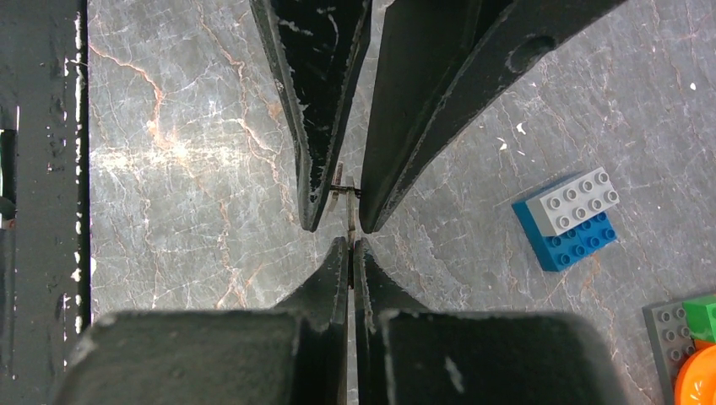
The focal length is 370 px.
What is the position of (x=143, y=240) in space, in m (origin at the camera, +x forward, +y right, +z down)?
(0.262, -0.154, 0.026)

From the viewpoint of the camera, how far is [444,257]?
29.9 centimetres

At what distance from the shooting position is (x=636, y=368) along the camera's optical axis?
1.033 ft

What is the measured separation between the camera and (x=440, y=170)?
308 mm

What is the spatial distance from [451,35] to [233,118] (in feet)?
0.790

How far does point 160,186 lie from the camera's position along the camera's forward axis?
0.883 feet

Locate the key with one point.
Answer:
[348, 199]

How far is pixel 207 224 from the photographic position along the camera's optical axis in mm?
271

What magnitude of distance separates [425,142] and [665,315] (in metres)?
0.353

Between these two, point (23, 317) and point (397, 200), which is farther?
point (23, 317)

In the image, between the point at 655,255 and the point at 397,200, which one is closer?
the point at 397,200

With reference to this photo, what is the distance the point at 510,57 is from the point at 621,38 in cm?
39.3

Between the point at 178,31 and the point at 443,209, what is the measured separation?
0.841 ft

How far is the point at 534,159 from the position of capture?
32.5 cm

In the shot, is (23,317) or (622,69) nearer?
(23,317)

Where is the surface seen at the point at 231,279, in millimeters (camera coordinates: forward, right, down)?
(269, -92, 56)

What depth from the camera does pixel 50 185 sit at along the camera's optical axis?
256mm

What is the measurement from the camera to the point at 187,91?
11.08 inches
